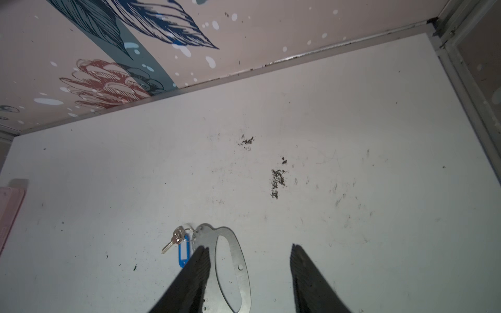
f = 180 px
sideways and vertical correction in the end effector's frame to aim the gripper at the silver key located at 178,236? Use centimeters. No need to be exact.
Left: 13 cm; down: 18 cm
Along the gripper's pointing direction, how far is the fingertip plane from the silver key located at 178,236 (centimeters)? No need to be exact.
16 cm
